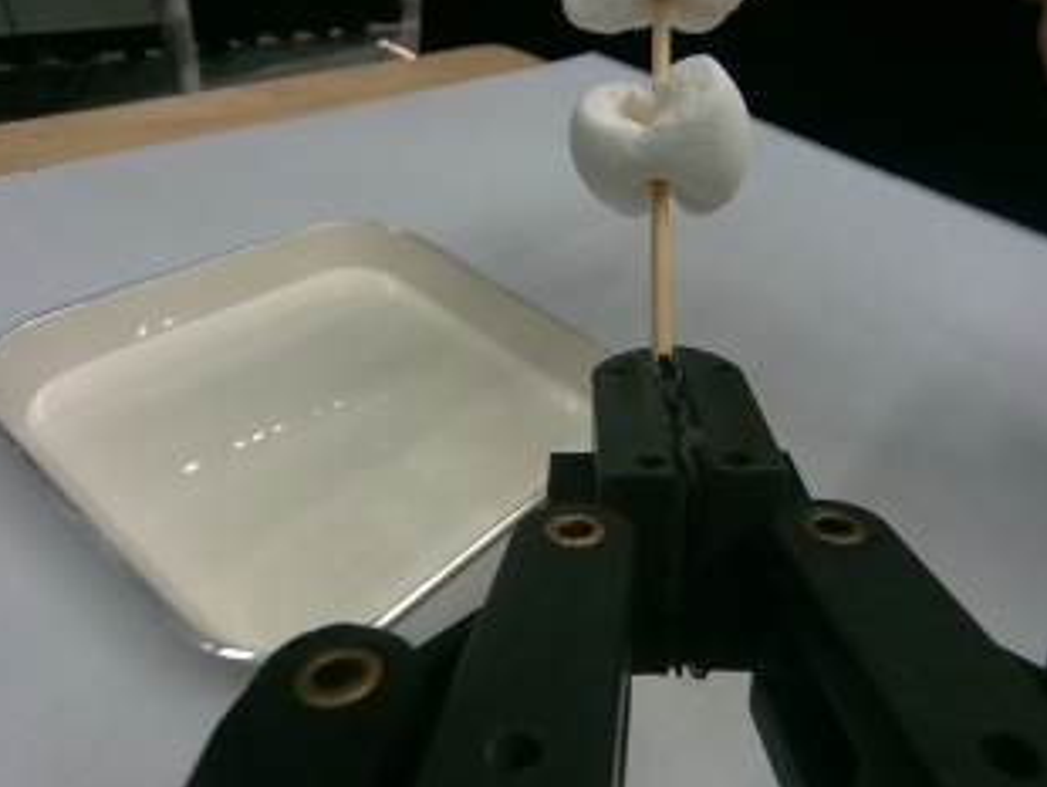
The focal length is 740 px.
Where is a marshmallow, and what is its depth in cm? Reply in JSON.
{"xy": [656, 130], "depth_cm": 13.6}
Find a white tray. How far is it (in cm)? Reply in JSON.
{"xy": [295, 410], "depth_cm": 23.1}
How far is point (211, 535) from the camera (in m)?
0.19
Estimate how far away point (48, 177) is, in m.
0.31
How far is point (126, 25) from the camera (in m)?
1.42
